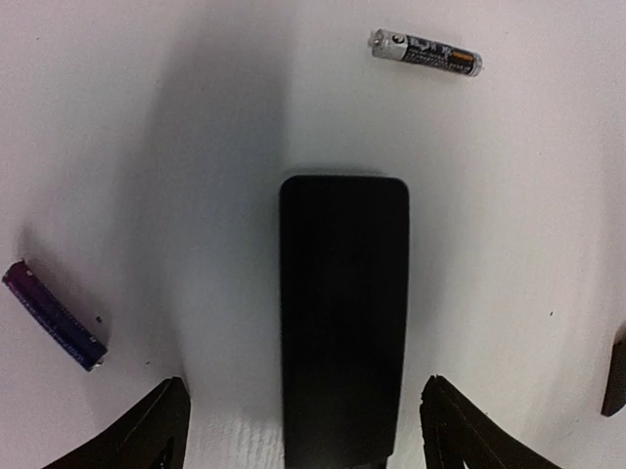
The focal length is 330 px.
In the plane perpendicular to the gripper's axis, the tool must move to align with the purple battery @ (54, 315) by 0.079 m left and 0.028 m up.
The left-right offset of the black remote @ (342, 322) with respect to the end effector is 0.011 m right.
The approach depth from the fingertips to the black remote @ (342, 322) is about 0.010 m.
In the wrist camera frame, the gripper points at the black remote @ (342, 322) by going up.
